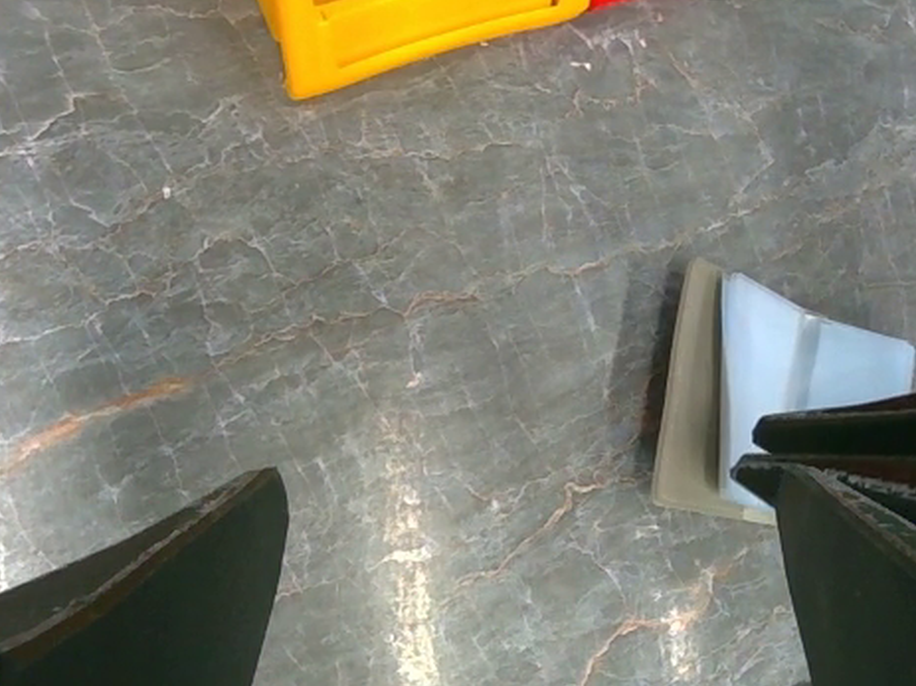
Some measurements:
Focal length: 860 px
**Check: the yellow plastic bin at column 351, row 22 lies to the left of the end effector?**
Yep.

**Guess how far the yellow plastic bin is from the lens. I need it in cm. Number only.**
26.7

